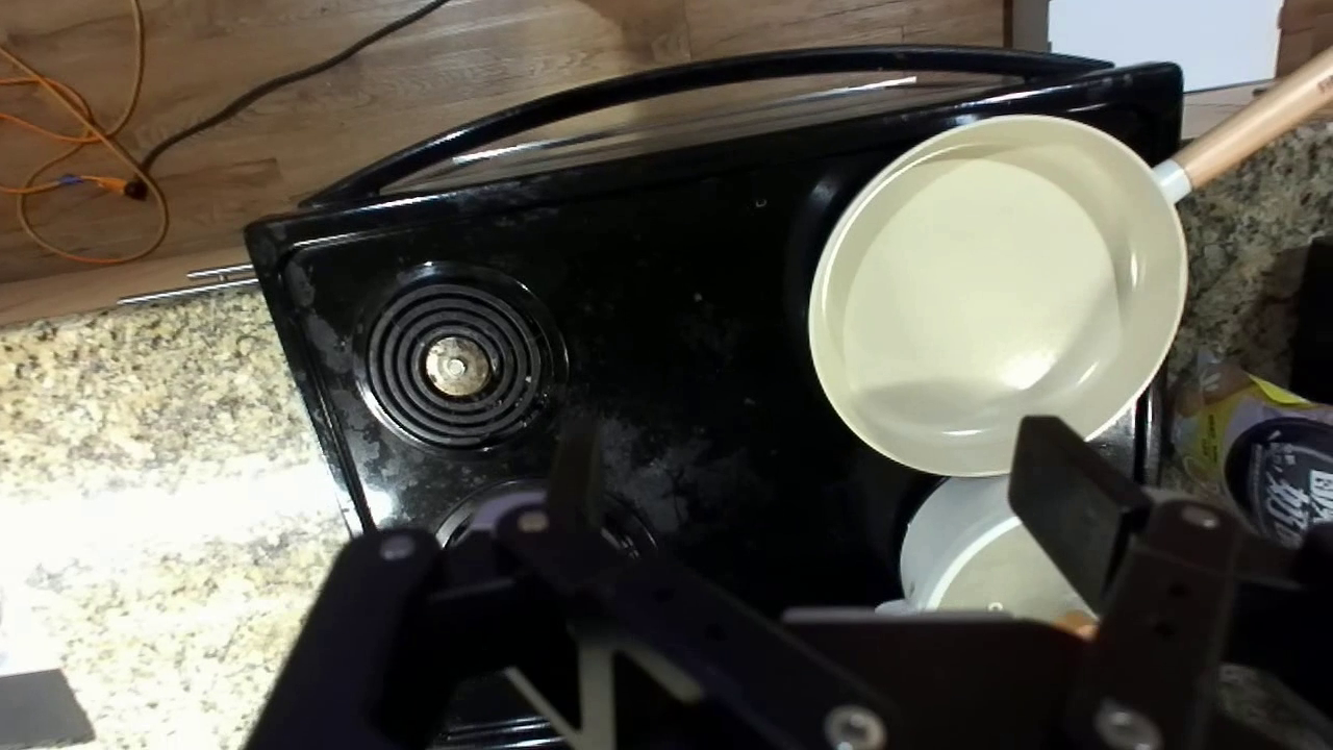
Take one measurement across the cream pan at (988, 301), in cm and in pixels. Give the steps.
Real size ~ 25.7 cm
Opposite edges: (1055, 117), (1115, 419)
Size in the image = sqrt((1115 - 1055)**2 + (419 - 117)**2) = 308 px
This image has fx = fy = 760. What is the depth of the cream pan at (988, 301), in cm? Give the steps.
Depth = focal length * real size / size in the image = 760 * 25.7 / 308 = 63.4 cm
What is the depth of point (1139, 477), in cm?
76.9
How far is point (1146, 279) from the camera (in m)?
0.633
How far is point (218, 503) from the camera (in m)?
0.777
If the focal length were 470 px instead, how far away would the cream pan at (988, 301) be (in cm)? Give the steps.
Depth = focal length * real size / size in the image = 470 * 25.7 / 308 = 39.2 cm
